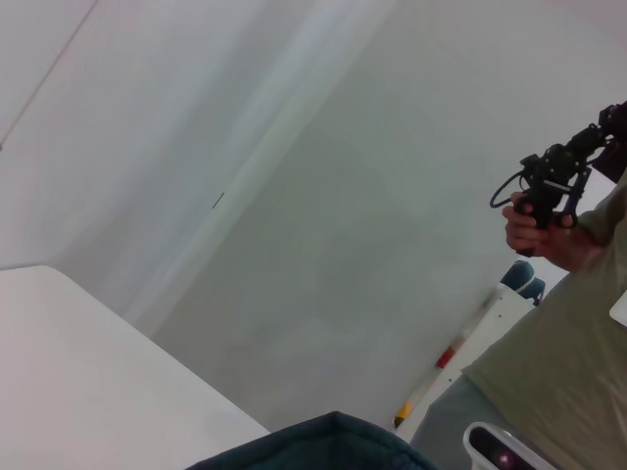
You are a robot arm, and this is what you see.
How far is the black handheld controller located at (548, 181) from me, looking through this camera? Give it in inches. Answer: Approx. 32.1 in
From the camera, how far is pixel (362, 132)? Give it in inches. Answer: Approx. 61.1 in
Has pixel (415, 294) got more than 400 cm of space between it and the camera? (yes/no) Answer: No
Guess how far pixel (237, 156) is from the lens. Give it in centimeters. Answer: Approx. 113.1 cm
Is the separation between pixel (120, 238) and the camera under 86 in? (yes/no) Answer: Yes
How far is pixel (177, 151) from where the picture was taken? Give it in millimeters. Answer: Approx. 845 mm
